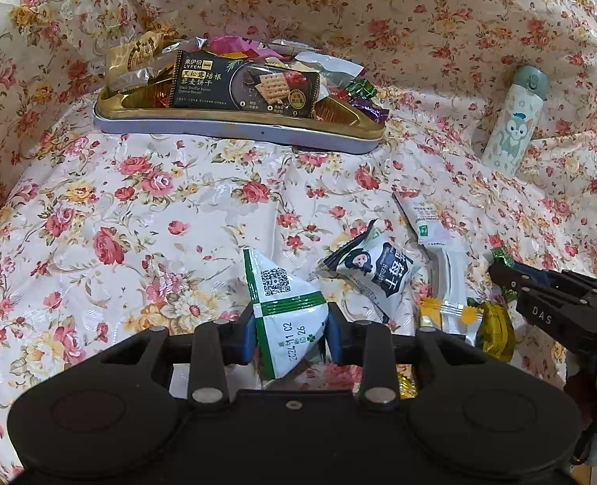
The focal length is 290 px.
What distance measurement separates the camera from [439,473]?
3.6 cm

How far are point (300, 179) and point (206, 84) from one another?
0.123 metres

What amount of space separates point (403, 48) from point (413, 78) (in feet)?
0.209

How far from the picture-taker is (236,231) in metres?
0.203

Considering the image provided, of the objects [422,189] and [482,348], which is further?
[422,189]

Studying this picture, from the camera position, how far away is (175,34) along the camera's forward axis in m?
0.313

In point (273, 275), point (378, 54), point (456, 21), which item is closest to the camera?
point (273, 275)

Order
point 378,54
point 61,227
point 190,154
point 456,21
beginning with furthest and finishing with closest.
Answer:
1. point 378,54
2. point 456,21
3. point 190,154
4. point 61,227

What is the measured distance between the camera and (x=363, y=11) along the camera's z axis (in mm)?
290

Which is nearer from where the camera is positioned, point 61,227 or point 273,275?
point 273,275

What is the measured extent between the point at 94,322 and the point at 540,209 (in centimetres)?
56.9

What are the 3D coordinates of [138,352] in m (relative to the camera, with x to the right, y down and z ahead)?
(-0.053, 0.037, 0.082)

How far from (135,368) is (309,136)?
0.240 metres

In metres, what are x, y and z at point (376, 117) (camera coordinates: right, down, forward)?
(0.082, -0.132, 0.282)

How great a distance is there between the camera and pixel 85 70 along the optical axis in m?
0.230

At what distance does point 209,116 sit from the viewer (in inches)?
9.16

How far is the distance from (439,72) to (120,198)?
0.466 m

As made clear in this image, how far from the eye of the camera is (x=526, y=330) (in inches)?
8.37

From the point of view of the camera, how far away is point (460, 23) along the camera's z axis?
0.269 m

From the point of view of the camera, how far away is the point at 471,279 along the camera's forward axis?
0.761ft

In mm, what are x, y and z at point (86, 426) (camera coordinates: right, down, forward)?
(-44, 38, 40)

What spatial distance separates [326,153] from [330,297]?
0.148 meters

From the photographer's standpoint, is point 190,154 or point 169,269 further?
point 190,154
